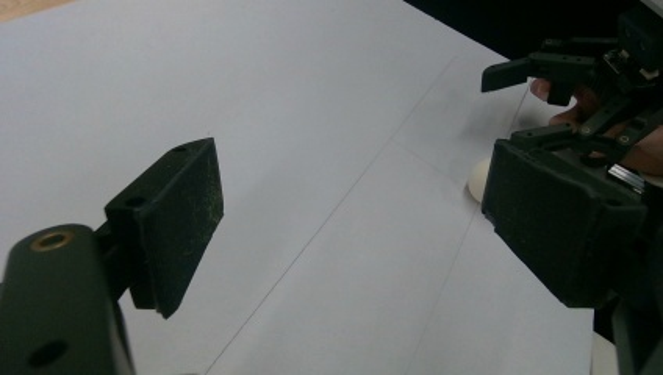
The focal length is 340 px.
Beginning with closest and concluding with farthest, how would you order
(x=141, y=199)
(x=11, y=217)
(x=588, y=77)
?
(x=141, y=199), (x=11, y=217), (x=588, y=77)

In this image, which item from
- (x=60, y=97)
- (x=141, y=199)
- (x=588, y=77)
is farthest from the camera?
(x=588, y=77)

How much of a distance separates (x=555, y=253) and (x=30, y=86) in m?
0.325

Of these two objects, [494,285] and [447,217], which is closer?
[494,285]

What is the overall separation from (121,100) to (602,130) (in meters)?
0.360

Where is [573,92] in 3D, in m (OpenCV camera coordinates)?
(0.227, -0.089, 0.316)

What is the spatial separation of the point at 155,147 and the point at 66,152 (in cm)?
5.3

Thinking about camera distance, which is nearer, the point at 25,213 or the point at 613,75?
the point at 25,213

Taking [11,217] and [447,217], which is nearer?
[11,217]

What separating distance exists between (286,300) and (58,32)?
0.949 feet

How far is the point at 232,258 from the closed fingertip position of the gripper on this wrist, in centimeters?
12.8

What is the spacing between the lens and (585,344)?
0.233m

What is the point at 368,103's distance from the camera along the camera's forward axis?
0.323m

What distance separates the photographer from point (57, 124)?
0.229 m

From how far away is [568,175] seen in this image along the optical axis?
78 millimetres

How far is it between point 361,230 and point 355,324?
65 mm

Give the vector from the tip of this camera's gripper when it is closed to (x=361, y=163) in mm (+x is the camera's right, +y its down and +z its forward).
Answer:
(20, -15, 170)

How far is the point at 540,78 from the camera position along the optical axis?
0.319 m

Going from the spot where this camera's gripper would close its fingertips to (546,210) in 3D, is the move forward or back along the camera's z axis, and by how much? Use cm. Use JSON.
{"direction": "back", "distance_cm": 2.6}

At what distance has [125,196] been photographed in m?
0.070

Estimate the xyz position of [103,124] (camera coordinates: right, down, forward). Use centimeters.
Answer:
(-16.0, -4.5, 23.7)

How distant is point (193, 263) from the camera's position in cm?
8.6

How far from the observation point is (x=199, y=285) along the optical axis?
19.4 centimetres

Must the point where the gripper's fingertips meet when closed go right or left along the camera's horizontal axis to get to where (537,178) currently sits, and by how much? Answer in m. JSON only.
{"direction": "right", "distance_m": 0.047}

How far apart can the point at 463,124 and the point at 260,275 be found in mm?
253

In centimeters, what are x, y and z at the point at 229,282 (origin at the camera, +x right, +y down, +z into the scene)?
(-6.0, 5.5, 19.9)

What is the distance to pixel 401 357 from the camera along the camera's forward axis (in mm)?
200
